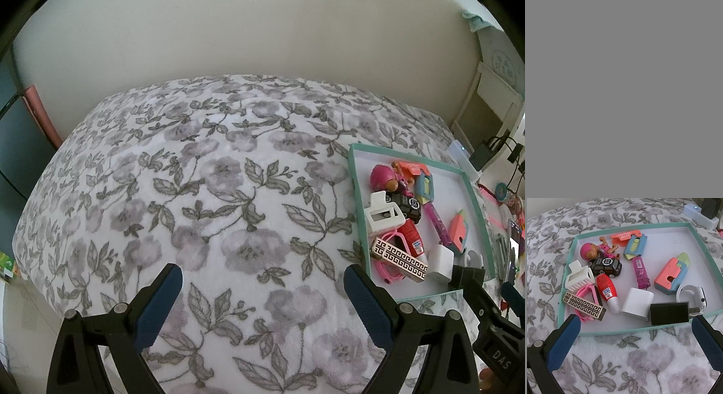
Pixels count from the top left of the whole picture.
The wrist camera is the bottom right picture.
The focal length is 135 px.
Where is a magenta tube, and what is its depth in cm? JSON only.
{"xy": [641, 272], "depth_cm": 23.3}
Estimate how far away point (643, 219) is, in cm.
36.7
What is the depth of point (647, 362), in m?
0.169
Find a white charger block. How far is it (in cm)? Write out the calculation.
Location: (637, 304)
Edges: (634, 315), (643, 289)
Size in pixels = √((643 − 634)² + (315 − 289)²) = 28 px
Actual size ≈ 4.3 cm
Distance from the camera = focal length × actual size / size in pixels = 135 × 4.3 / 28 = 20.7 cm
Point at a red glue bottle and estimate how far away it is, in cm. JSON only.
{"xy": [607, 291], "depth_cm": 21.8}
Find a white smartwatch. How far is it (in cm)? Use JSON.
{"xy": [695, 294], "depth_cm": 21.4}
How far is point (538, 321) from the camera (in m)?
0.212
